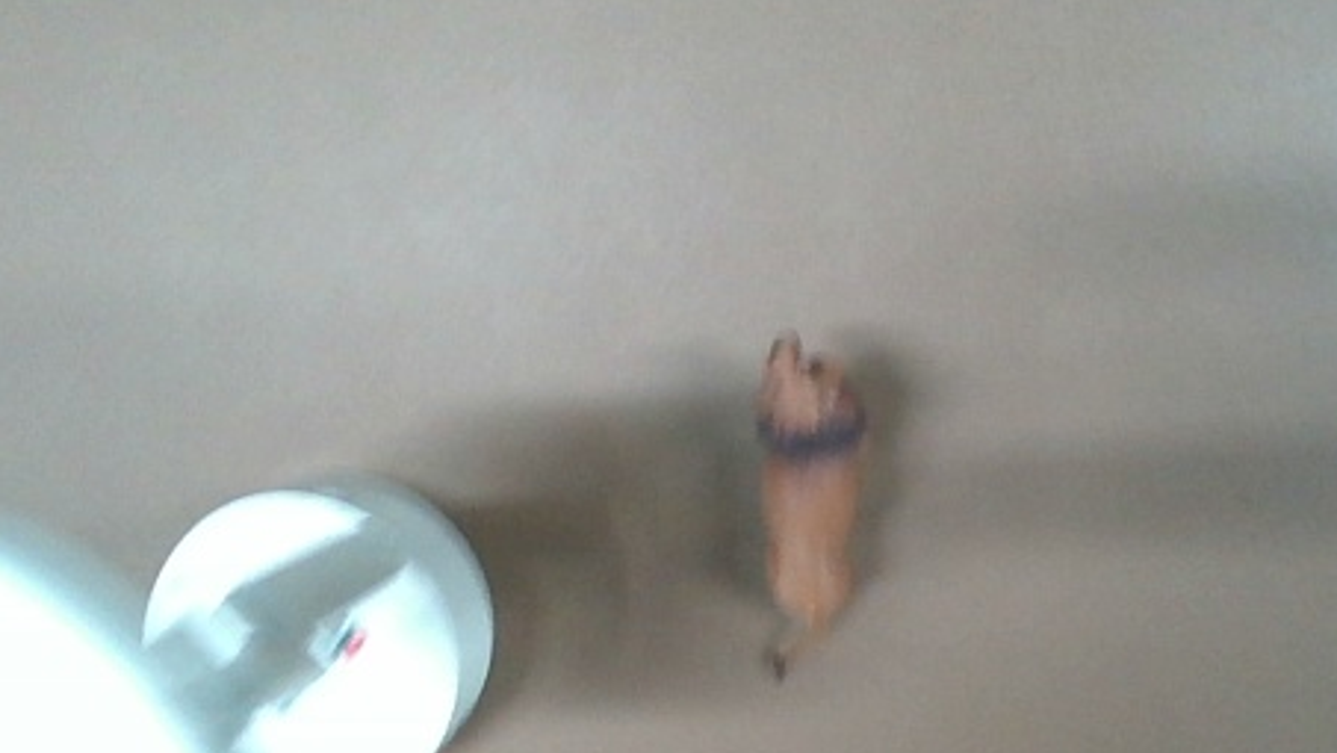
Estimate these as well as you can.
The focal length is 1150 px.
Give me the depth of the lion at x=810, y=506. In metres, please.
Somewhere near 0.35 m.
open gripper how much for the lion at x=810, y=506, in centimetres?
About 3 cm across.
